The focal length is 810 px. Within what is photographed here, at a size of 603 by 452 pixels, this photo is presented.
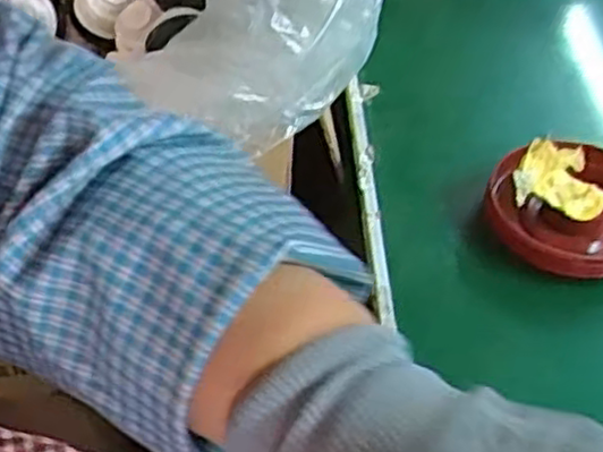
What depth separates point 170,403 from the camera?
0.768 feet

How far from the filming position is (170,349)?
0.232 metres

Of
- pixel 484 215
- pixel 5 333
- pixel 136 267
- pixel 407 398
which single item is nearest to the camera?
pixel 407 398

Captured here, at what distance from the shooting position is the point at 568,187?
2.053 ft

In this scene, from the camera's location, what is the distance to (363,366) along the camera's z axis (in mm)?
222

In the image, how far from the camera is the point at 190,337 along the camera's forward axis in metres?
0.229

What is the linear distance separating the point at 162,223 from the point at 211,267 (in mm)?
22

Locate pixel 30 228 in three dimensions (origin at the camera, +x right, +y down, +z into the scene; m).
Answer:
(-0.085, 0.001, 0.248)

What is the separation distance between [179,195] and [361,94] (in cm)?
52.3

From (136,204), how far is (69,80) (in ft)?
0.234

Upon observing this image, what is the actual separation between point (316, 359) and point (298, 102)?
1.327ft

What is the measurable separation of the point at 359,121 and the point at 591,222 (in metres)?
0.238

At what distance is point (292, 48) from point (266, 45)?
0.020m

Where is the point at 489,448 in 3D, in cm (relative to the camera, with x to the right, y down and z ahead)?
(4.4, 5.3, 19.4)

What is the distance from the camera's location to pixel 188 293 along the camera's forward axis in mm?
231

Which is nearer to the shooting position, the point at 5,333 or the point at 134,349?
the point at 134,349

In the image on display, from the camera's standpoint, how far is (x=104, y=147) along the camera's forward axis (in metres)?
0.251

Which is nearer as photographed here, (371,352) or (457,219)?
(371,352)

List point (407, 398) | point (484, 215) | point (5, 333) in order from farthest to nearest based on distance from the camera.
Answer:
1. point (484, 215)
2. point (5, 333)
3. point (407, 398)

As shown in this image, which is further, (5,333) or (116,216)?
(5,333)

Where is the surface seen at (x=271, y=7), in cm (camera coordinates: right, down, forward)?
(-2.3, -16.2, 61.0)

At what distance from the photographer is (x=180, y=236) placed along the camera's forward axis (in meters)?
0.238

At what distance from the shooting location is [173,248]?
23.7 centimetres
